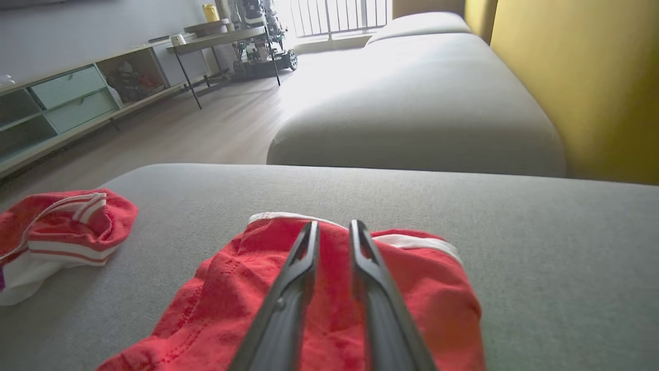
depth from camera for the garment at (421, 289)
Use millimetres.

approximately 122 mm

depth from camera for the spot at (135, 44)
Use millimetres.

approximately 2201 mm

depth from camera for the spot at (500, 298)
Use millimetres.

approximately 154 mm

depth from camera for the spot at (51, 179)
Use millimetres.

approximately 1466 mm

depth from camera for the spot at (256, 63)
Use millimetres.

approximately 2647 mm

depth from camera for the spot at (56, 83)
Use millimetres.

approximately 1455 mm

